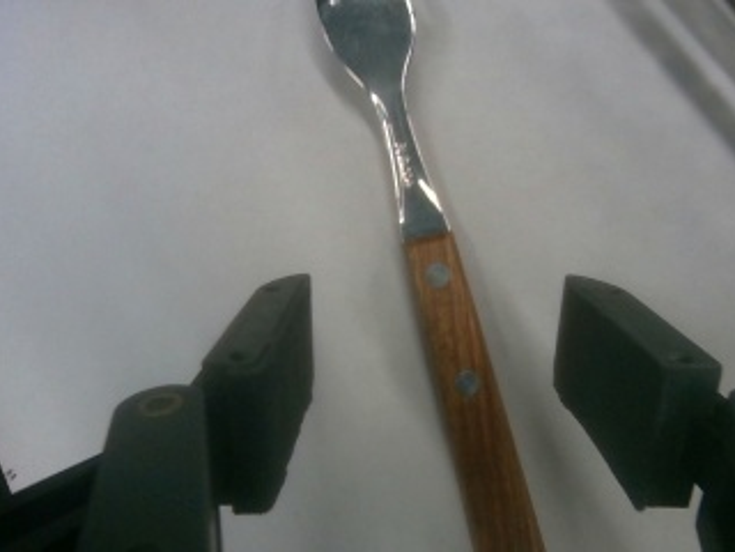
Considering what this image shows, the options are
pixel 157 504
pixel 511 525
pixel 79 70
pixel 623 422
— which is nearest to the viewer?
pixel 157 504

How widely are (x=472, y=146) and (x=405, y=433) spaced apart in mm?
79

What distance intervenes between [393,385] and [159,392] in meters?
0.07

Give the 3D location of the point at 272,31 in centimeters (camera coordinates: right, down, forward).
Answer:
(-2.8, -7.3, 15.0)

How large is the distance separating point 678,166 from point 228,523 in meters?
0.15

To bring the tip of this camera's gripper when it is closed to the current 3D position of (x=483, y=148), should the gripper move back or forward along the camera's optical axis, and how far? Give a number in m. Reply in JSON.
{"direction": "forward", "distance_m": 0.024}

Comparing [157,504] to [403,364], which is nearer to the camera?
[157,504]

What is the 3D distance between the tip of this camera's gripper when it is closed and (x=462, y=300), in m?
0.01

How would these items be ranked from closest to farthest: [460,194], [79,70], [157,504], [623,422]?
[157,504]
[623,422]
[460,194]
[79,70]

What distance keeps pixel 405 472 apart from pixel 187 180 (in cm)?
10.1

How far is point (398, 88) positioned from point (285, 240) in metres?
0.05

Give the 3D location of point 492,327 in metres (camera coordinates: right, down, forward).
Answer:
(0.033, 0.013, 0.129)

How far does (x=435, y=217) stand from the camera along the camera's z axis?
5.03 inches

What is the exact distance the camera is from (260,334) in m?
0.08

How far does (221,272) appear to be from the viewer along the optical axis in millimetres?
142

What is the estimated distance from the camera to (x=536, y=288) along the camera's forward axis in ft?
0.42

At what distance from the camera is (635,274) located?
0.12 m

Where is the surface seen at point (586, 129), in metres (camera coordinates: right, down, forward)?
(0.059, -0.039, 0.132)

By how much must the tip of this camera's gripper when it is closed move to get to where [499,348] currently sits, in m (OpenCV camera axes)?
(0.020, 0.012, 0.016)

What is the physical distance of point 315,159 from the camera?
0.14m

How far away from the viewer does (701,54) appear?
0.13 metres

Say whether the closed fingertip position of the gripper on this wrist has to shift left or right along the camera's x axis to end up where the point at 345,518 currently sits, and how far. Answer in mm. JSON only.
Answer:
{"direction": "left", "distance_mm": 19}

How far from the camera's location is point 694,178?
0.13 metres

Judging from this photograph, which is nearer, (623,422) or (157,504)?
(157,504)

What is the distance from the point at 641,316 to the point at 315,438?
8.6cm

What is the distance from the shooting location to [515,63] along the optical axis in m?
0.14

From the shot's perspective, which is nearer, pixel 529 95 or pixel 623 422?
pixel 623 422
